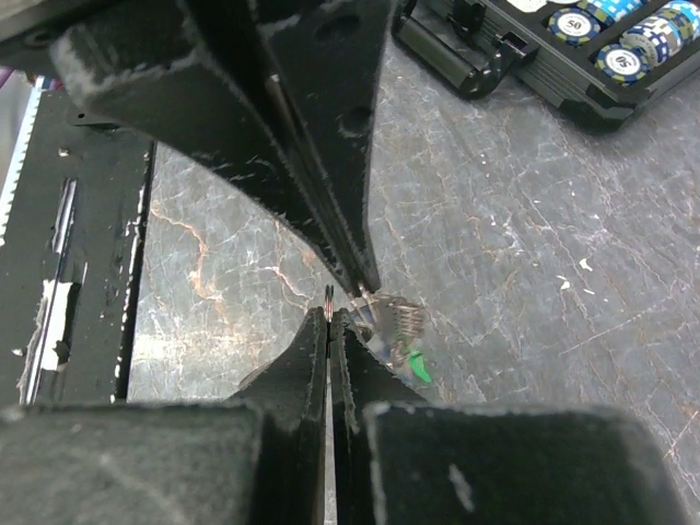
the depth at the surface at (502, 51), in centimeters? 40.6
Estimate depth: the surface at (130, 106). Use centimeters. 7.2
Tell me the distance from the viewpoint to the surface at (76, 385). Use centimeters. 33.5
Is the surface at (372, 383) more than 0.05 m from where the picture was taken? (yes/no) yes
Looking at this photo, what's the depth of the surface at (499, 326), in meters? 0.351
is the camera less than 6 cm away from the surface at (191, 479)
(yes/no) yes
